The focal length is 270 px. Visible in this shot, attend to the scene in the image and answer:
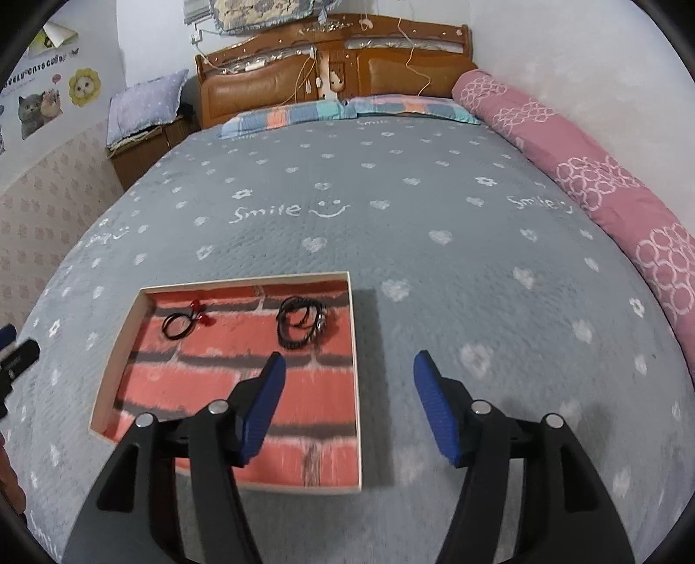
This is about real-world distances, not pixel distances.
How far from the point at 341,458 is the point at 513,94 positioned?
145.4 cm

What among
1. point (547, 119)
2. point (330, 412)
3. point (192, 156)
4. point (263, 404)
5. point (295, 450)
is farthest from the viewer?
point (192, 156)

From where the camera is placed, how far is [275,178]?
62.6cm

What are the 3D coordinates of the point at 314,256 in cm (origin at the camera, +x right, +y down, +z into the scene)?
(-5.1, -4.3, 40.0)

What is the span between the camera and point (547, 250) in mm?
374

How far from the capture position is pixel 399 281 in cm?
35.5

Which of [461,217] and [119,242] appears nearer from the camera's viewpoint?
[461,217]

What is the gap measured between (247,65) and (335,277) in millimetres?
1737

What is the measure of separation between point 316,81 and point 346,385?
5.356ft

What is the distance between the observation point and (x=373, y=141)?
0.80 m

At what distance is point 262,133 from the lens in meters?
1.02

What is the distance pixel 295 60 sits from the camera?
1.16 meters

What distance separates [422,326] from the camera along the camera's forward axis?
0.30 metres

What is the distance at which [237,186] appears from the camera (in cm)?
62.2

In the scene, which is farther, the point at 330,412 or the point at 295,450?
the point at 330,412

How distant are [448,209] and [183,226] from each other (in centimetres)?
56.6

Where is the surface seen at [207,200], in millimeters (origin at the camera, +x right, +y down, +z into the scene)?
(-357, -214, 590)
